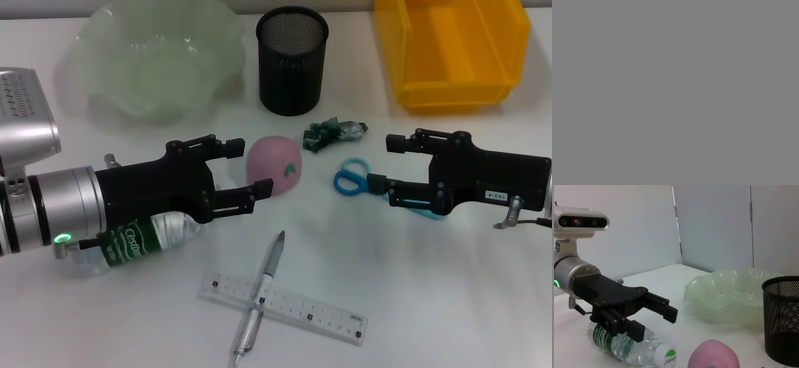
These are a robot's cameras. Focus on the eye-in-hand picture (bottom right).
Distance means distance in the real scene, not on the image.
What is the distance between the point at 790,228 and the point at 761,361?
281mm

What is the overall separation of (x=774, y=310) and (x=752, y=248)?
304mm

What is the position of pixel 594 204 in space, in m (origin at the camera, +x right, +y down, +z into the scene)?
(-0.278, -0.238, 0.765)

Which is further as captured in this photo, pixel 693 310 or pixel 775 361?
pixel 693 310

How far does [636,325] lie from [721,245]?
498 mm

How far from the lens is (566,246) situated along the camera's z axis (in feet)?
1.135

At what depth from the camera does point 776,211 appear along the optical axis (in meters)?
0.494

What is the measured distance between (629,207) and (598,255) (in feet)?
0.660

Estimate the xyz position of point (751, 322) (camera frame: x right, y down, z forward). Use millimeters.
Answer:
(133, 84, 430)

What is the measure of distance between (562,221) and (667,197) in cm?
62.1

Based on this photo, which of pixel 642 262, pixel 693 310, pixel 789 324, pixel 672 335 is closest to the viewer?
pixel 789 324

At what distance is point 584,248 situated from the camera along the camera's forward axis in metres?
0.787

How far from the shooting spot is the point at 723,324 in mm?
450

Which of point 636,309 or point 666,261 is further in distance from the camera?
point 666,261

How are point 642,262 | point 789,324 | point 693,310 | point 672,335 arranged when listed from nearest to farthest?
point 789,324
point 672,335
point 693,310
point 642,262

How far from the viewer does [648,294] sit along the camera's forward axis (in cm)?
32.4

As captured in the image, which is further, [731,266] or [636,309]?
[731,266]

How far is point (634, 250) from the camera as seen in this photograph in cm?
86.7

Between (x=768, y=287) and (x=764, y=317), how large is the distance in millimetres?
46

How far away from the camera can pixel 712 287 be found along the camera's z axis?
565mm

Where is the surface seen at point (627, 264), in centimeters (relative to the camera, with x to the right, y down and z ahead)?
(-19.4, -4.6, 87.0)

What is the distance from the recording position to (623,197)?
80.1 cm

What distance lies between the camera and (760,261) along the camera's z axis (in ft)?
1.881
